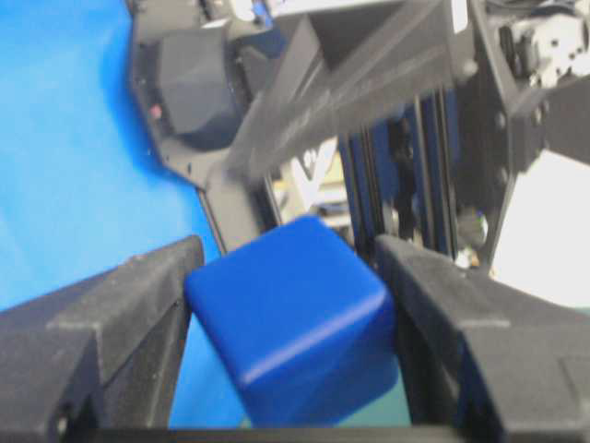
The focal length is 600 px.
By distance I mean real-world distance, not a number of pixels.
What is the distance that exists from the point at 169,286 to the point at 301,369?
34mm

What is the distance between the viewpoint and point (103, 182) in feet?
1.703

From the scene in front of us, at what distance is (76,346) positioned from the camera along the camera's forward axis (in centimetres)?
8.6

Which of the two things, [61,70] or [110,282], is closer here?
[110,282]

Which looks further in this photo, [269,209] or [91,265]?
[269,209]

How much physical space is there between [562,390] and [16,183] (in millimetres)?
424

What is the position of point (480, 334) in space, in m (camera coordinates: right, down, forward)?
(0.029, 0.016, 0.092)

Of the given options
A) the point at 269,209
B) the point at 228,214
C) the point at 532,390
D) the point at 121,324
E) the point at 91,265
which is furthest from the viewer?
the point at 269,209

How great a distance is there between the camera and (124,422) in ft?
0.368

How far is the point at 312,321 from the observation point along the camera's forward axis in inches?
4.85

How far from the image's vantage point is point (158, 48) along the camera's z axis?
1.913ft

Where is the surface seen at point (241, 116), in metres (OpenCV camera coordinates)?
(-0.048, -0.110, 0.584)

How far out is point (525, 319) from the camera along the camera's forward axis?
9.7cm

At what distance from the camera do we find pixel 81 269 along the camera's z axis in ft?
1.591

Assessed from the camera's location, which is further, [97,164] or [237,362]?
[97,164]

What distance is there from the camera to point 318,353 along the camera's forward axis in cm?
12.1

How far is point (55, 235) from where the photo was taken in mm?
462

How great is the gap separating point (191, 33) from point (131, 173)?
0.151 metres

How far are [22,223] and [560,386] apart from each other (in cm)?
42.1

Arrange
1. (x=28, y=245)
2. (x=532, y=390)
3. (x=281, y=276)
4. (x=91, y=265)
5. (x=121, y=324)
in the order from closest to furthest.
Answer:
(x=532, y=390), (x=121, y=324), (x=281, y=276), (x=28, y=245), (x=91, y=265)

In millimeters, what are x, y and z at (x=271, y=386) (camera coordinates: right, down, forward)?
(-4, 31, 119)

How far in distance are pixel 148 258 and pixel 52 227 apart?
36.0cm

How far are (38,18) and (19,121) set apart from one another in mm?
86
